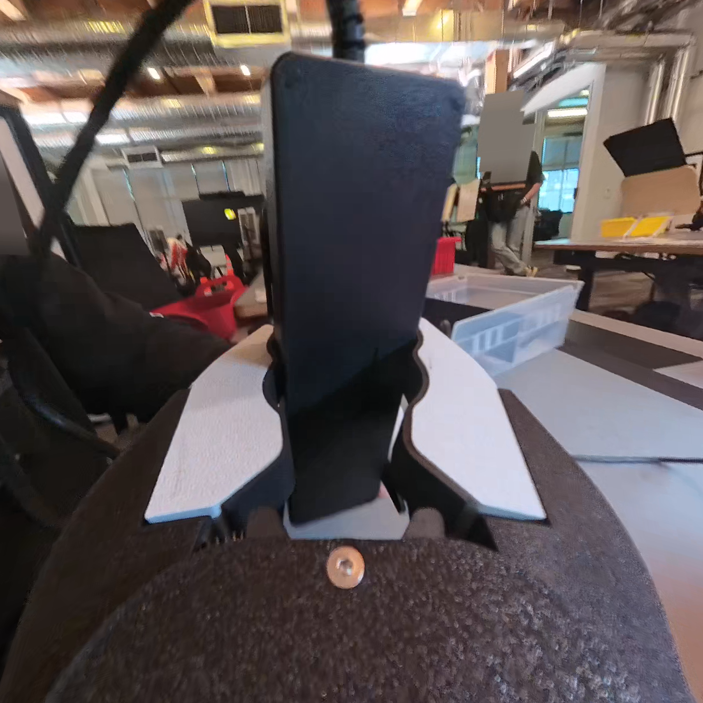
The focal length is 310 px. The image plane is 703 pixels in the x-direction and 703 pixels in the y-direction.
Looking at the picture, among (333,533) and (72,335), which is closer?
(333,533)

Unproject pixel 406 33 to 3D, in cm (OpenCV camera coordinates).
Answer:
(54.0, -318.7, 309.6)

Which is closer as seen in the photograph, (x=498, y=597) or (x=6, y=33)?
(x=498, y=597)

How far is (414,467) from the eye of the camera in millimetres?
71

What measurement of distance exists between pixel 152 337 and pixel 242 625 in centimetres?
39.9

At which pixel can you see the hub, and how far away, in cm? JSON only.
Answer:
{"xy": [356, 215], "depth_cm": 8.0}

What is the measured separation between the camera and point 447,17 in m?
3.121

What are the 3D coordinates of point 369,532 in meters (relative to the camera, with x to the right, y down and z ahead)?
(0.013, 0.132, 0.233)

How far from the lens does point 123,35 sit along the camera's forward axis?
2.609 metres

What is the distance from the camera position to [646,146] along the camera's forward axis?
1.507m

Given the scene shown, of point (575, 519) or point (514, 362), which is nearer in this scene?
point (575, 519)

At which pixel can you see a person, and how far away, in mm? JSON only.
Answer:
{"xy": [514, 224], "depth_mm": 3510}

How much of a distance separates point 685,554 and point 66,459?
1.472ft

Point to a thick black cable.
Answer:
(348, 13)

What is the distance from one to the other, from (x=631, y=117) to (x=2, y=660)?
20.370 ft

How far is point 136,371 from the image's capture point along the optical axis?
354 mm

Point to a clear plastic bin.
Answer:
(518,317)

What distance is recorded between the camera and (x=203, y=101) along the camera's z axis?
4296 mm

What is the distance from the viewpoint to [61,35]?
255.4 centimetres

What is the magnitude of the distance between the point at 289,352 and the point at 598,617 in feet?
0.272

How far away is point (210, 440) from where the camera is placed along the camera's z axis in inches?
2.95
